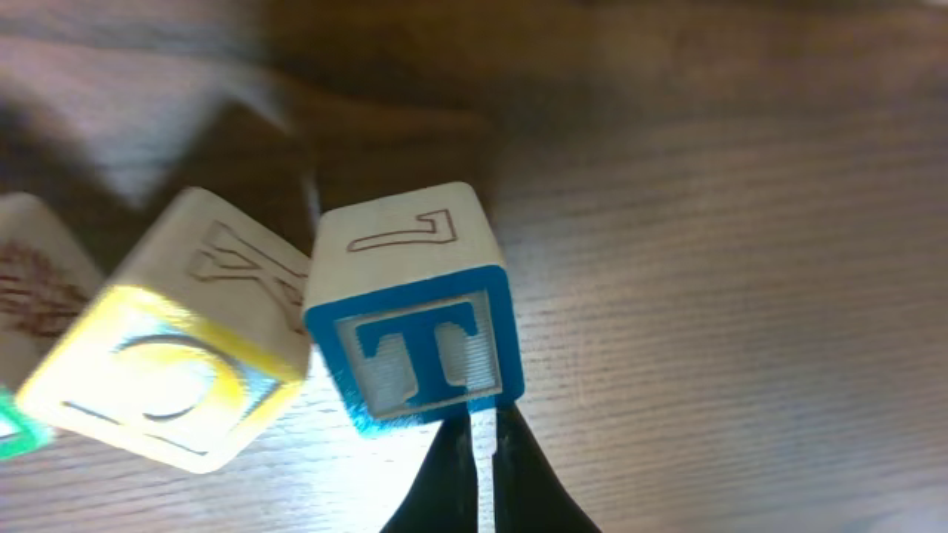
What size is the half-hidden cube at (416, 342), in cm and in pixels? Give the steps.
True size ≈ 4.1 cm
Opposite edges: (383, 199), (434, 420)
Apparent size = √((434 − 383)² + (420 − 199)²) = 227 px
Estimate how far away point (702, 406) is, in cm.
14.7
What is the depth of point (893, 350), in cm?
14.8
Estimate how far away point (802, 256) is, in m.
0.121
